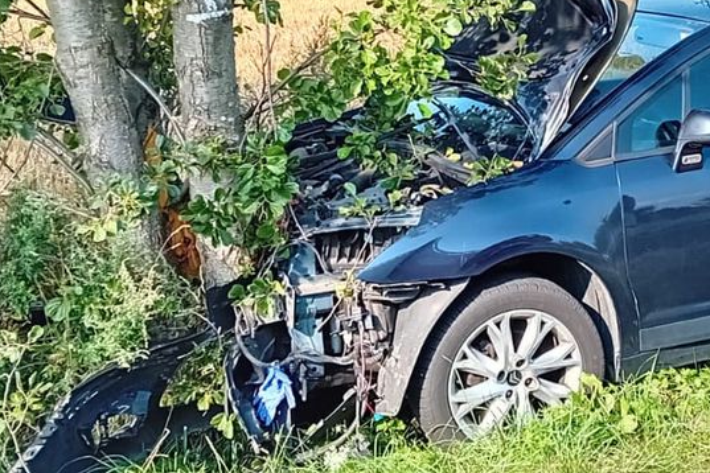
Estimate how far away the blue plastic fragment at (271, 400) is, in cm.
432.8
